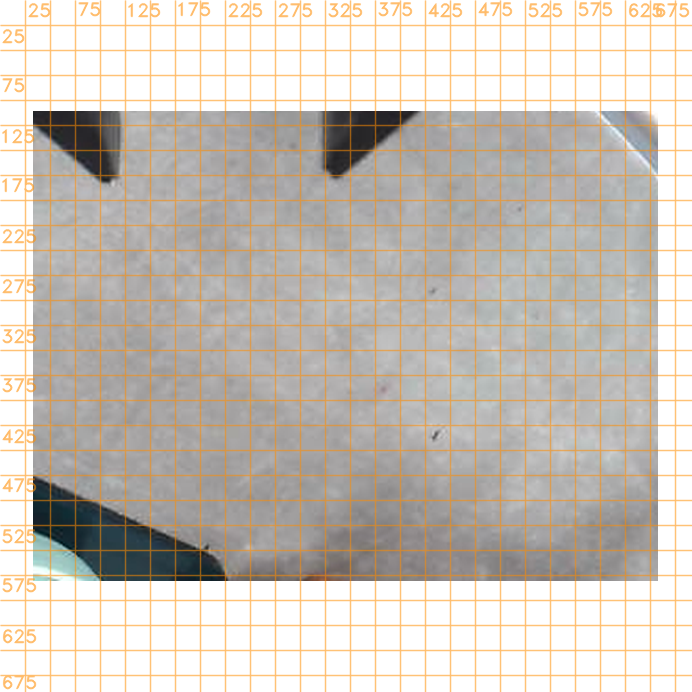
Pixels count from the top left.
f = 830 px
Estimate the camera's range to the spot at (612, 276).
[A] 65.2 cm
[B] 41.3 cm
[B] 41.3 cm
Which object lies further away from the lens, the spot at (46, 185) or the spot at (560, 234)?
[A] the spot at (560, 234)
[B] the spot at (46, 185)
[A] the spot at (560, 234)
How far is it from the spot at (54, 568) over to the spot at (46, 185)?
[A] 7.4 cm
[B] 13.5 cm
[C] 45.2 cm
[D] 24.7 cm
[B] 13.5 cm
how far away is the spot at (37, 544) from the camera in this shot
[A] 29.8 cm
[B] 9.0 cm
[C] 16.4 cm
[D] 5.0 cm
[A] 29.8 cm
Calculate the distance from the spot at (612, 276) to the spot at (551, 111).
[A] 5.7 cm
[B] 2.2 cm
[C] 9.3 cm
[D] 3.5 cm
[C] 9.3 cm
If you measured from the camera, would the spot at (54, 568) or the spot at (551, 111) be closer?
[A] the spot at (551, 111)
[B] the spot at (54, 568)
[B] the spot at (54, 568)
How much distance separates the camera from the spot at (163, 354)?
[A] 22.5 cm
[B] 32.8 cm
[B] 32.8 cm
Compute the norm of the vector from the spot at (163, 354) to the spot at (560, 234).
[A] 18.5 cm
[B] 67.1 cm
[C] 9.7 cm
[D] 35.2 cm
[A] 18.5 cm
